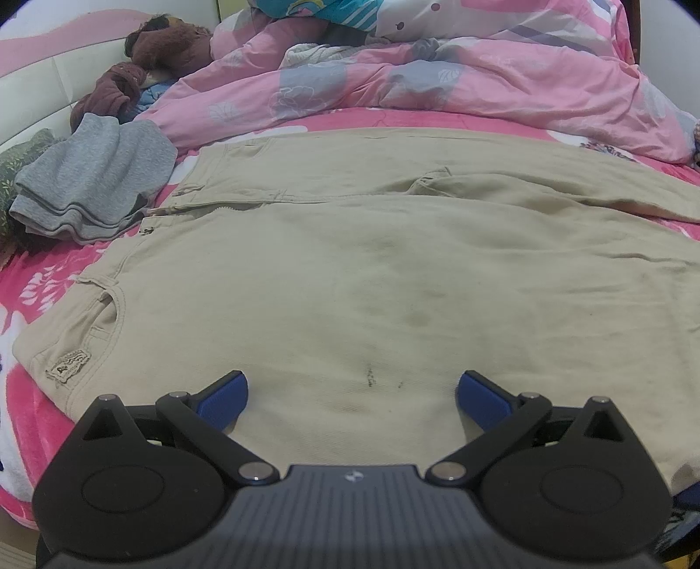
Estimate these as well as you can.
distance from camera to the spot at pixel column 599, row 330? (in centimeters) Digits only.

15

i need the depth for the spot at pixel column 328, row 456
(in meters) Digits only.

0.12

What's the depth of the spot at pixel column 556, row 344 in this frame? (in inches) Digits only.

6

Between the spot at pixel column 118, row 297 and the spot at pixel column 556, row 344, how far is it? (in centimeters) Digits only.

27

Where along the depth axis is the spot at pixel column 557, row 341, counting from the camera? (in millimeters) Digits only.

150

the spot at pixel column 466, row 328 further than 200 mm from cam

No

